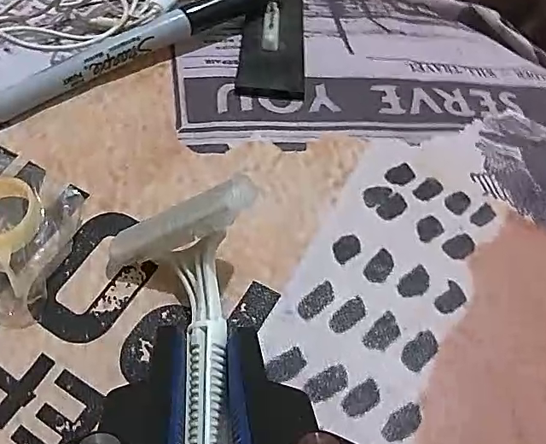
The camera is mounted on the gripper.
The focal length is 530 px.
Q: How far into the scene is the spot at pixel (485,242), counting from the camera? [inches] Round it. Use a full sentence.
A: From where the picture was taken, the spot at pixel (485,242) is about 6 inches away.
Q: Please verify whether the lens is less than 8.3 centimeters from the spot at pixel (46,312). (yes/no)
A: No.
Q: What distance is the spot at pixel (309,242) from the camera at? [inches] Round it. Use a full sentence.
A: The spot at pixel (309,242) lies at roughly 6 inches from the camera.
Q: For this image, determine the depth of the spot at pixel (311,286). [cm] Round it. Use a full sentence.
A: The range from the camera to the spot at pixel (311,286) is 14 centimeters.
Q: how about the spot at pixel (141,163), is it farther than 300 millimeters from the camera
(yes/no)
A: No.
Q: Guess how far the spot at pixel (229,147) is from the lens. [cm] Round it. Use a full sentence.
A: Relative to the camera, the spot at pixel (229,147) sits at a depth of 17 centimeters.
